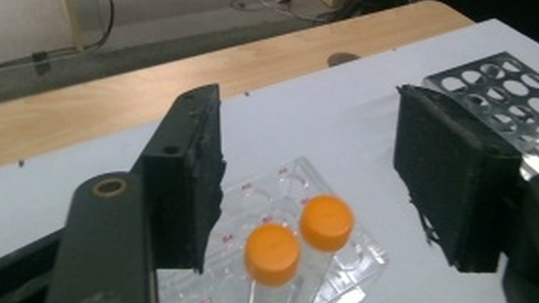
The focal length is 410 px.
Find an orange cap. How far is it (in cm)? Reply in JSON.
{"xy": [273, 249], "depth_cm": 15.0}
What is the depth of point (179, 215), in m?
0.077
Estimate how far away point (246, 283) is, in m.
0.187
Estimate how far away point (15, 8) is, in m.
1.734
